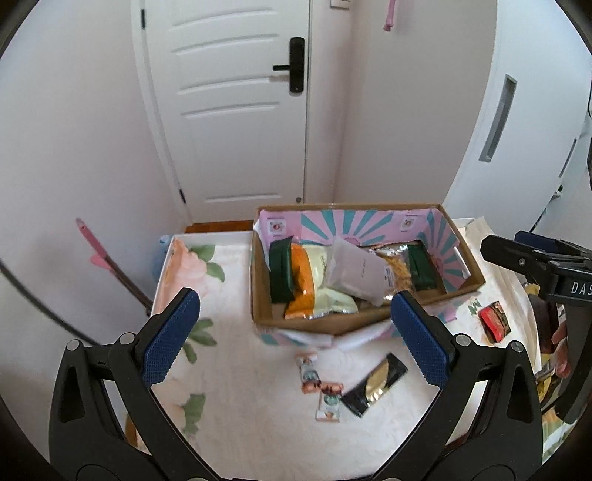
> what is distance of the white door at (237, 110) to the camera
37.9 in
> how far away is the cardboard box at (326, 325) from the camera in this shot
8.7 in
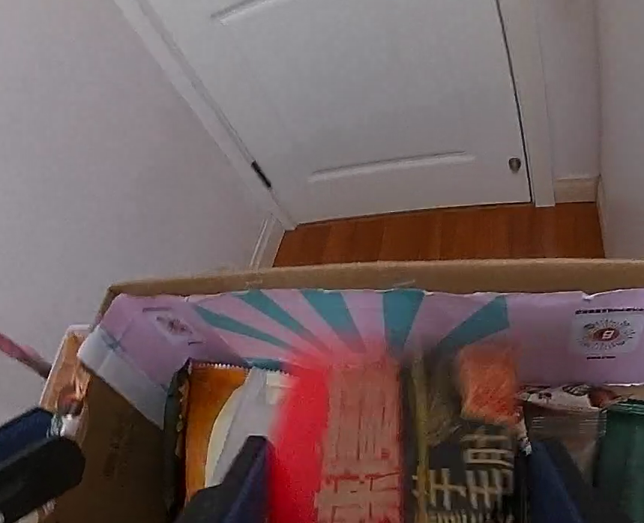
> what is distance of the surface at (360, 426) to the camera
4.3 in
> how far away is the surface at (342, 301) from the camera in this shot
7.4 in
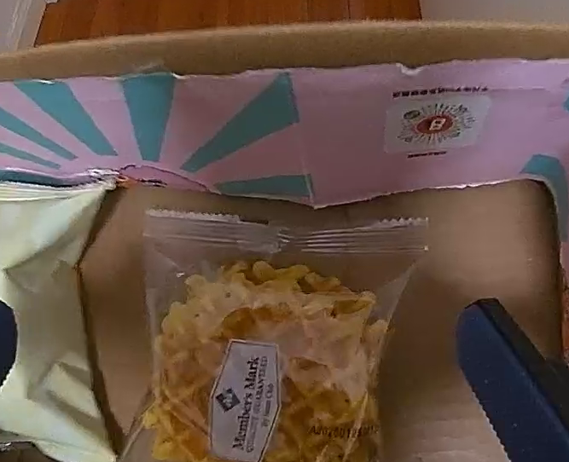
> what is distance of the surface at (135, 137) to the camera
6.5 in
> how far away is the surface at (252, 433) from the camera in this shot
6.5 in
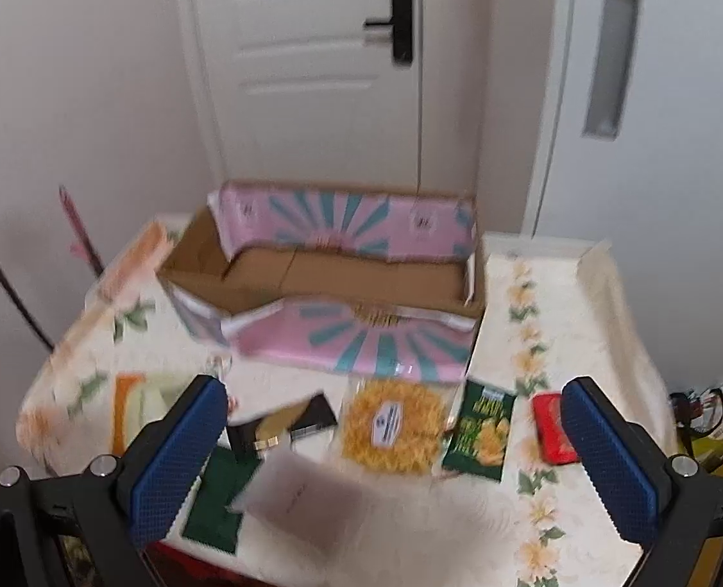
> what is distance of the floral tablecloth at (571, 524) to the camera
9.8 in
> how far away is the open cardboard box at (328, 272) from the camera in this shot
19.0 in
